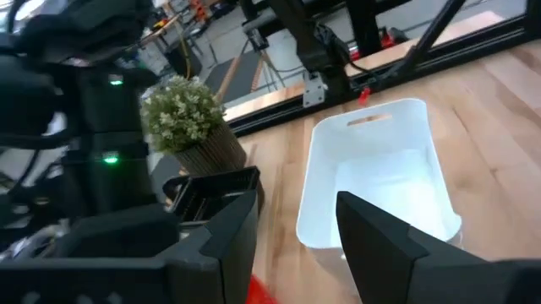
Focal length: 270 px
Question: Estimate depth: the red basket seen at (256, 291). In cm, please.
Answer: 37.4 centimeters

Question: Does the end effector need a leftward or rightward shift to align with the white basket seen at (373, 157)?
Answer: right

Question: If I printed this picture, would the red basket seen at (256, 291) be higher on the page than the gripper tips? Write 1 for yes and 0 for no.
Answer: 0

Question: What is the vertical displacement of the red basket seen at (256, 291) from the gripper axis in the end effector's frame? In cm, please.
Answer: down by 25.0 centimeters

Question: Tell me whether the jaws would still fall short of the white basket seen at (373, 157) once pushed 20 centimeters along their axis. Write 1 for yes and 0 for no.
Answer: 1

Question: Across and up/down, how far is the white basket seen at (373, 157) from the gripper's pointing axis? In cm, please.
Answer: right by 13.7 centimeters and down by 8.6 centimeters

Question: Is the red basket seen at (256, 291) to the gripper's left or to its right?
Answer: left

